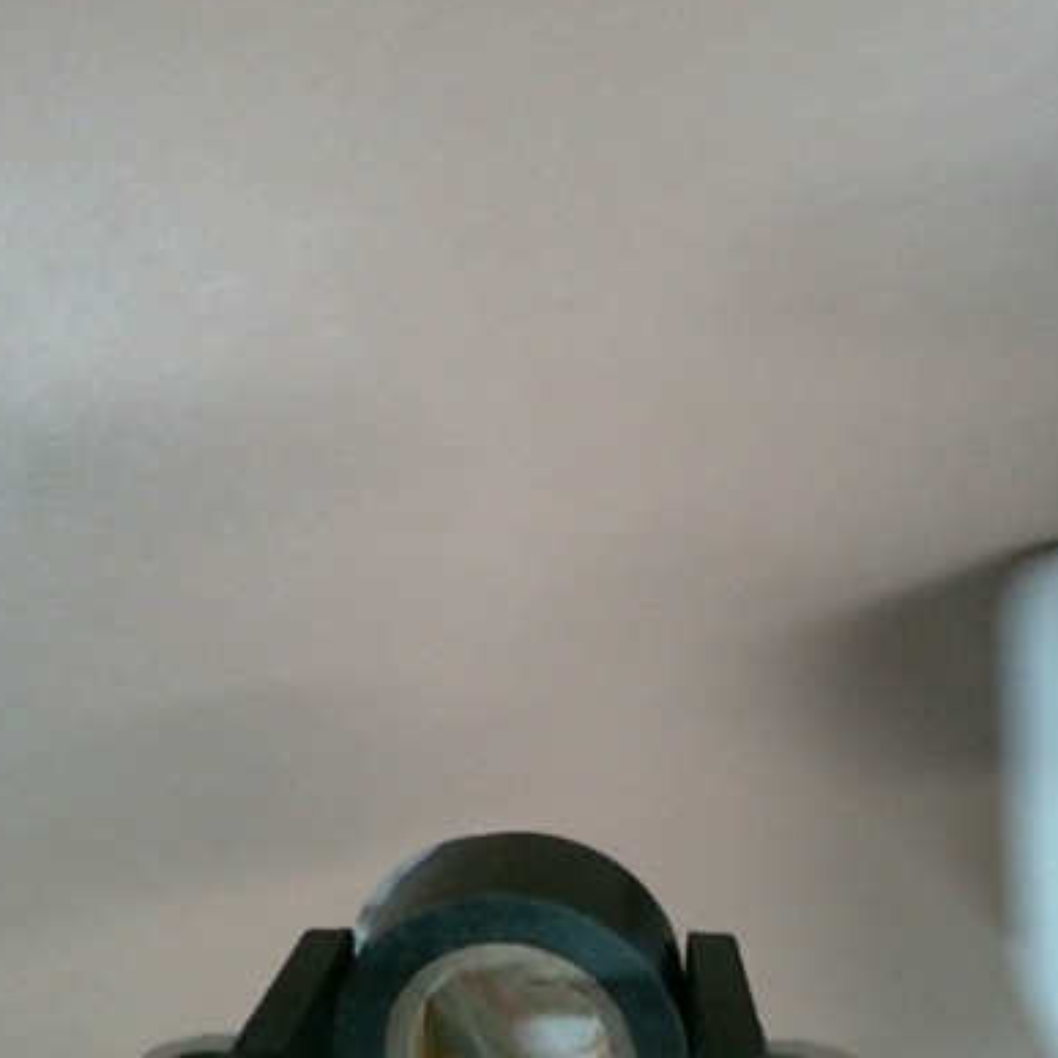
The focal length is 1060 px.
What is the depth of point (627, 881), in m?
0.145
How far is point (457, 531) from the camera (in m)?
0.262
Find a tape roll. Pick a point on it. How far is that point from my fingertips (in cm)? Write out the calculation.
Where the fingertips would meet: at (516, 1033), depth ≈ 16.4 cm
Tape roll: at (509, 1023), depth ≈ 14.9 cm
Ahead = object depth - fingertip depth = 14.9 - 16.4 = -1.5 cm
Right of the fingertips ≈ 0.0 cm
Down from the fingertips ≈ -0.7 cm
Distance = √(ahead² + right² + down²) = √((-1.5)² + 0.0² + (-0.7)²) = 1.7 cm
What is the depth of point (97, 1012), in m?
0.316
